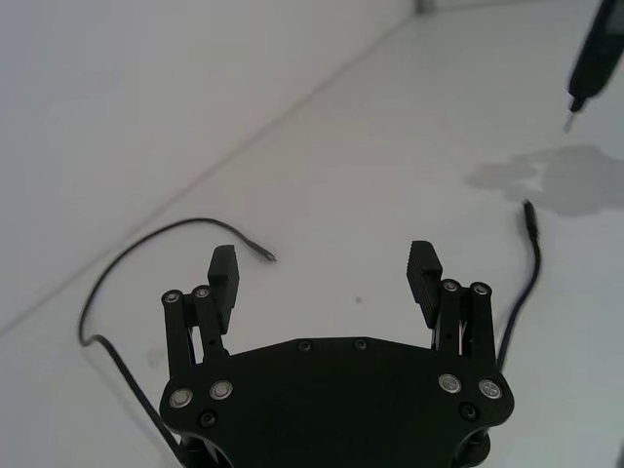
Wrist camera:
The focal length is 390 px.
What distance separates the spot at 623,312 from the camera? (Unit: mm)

About 286 mm

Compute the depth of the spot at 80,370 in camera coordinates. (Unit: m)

About 0.308 m

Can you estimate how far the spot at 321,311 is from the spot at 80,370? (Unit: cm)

About 20.2 cm

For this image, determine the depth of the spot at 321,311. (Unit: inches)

About 12.7 in

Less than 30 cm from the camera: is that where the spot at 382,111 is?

No

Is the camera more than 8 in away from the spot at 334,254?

Yes

